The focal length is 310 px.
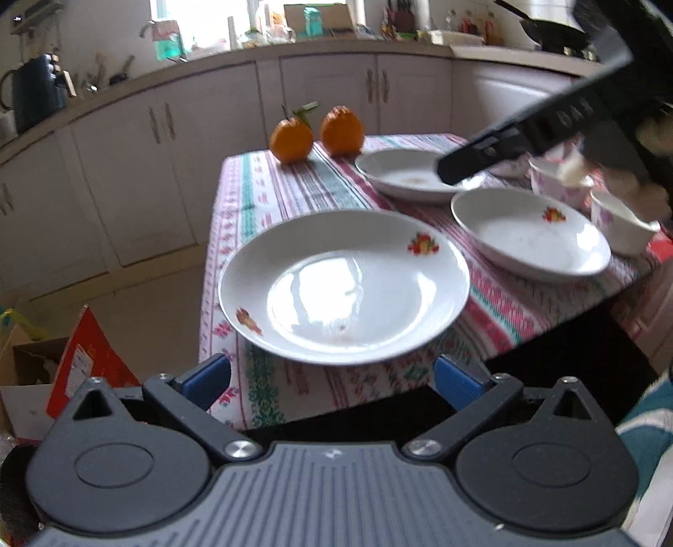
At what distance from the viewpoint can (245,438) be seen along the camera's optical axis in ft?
0.213

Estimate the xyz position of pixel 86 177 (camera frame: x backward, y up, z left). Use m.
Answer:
(-0.879, 0.406, 0.948)

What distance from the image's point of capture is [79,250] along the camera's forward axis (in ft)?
3.354

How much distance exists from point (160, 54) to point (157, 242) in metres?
0.944

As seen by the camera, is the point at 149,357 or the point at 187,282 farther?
the point at 187,282

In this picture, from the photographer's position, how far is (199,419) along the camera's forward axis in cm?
7.0

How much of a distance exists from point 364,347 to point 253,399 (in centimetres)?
7.7

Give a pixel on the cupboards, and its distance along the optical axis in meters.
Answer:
(328, 92), 1.035 meters

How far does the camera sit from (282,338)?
20.4 cm

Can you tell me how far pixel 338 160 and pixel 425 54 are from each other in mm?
937

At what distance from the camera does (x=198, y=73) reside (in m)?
0.838

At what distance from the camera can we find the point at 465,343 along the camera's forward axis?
19.7 centimetres

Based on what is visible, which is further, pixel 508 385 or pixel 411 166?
pixel 411 166

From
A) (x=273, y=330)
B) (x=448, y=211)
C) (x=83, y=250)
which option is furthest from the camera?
(x=83, y=250)

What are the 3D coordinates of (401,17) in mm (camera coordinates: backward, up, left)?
(-1188, 1405, -362)

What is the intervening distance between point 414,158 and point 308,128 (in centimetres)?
19.5

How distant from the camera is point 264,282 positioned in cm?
24.7

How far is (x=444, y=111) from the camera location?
3.939 feet
